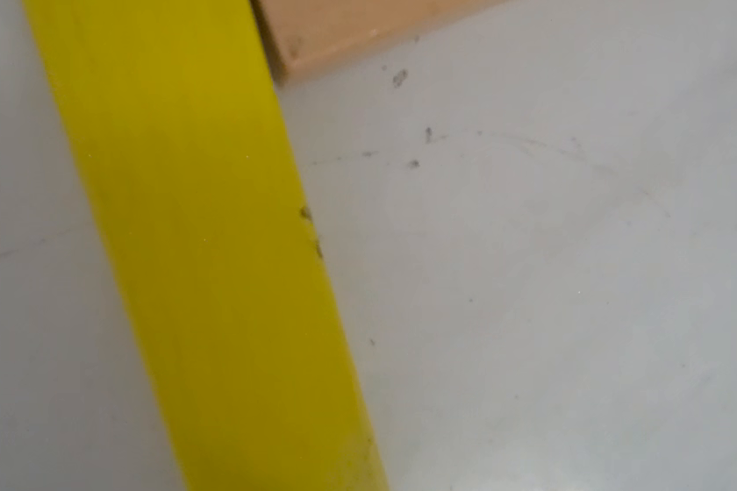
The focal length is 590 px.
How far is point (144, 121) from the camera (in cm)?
8.0
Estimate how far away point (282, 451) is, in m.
0.09
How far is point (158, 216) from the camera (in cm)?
8.2
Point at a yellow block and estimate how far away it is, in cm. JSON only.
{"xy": [136, 1], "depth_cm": 7.9}
